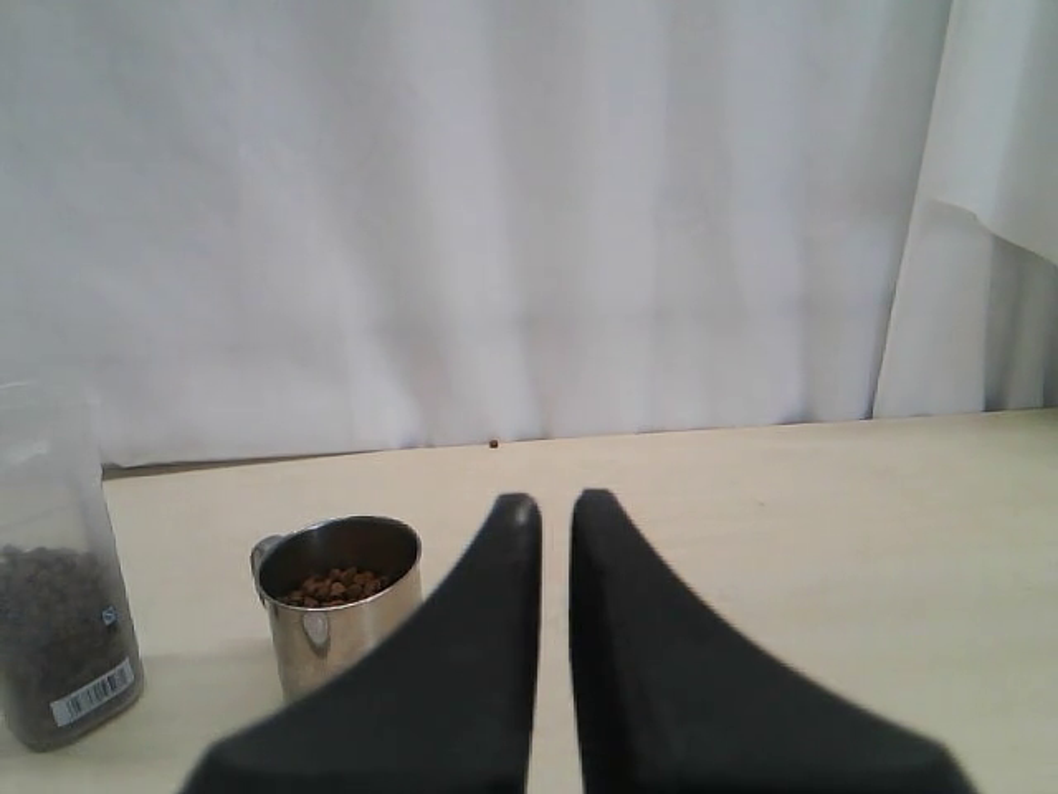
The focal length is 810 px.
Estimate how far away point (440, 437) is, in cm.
72.5
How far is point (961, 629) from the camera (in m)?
0.468
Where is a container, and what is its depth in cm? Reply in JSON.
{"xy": [71, 670], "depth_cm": 40.5}
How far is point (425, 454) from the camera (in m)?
0.711
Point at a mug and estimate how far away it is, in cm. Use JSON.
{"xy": [318, 640], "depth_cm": 38.8}
